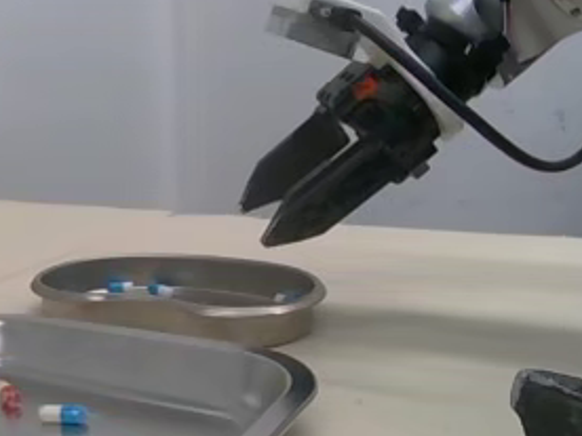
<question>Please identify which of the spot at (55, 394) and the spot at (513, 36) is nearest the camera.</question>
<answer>the spot at (55, 394)</answer>
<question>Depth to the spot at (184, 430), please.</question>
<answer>33.6 centimetres</answer>
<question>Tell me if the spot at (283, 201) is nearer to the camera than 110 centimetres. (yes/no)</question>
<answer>yes</answer>
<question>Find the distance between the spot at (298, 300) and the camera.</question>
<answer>49.0 centimetres</answer>
